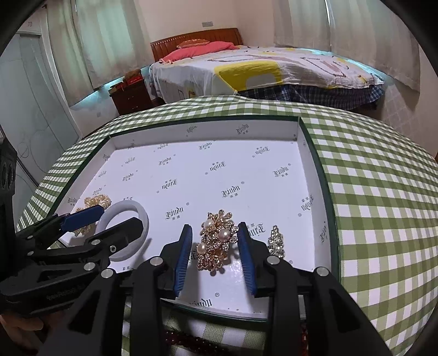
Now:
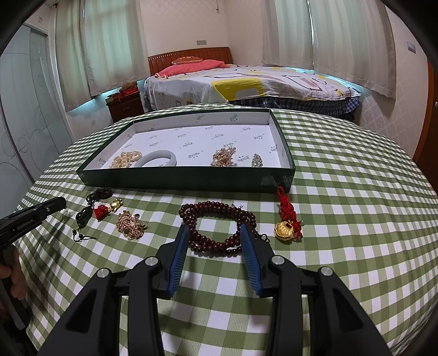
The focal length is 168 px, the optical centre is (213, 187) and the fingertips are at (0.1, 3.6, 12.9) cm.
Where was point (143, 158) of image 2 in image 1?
[108, 212]
